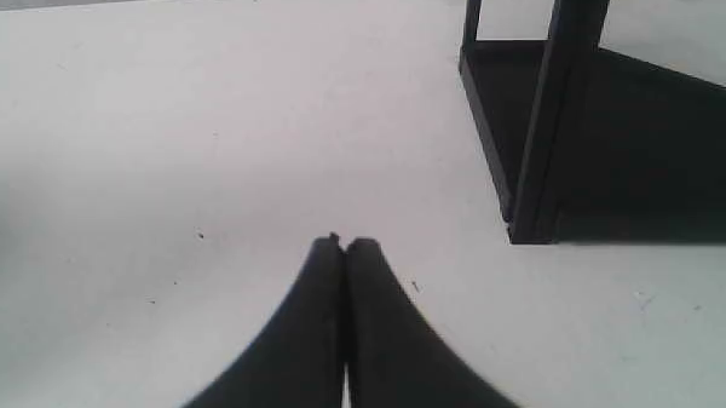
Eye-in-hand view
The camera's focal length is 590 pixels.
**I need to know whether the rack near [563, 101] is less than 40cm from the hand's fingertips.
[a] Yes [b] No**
a

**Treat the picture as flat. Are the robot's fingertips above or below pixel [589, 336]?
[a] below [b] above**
b

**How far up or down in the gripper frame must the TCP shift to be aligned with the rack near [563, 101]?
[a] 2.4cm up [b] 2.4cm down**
b

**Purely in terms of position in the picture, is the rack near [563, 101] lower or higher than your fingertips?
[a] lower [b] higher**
b

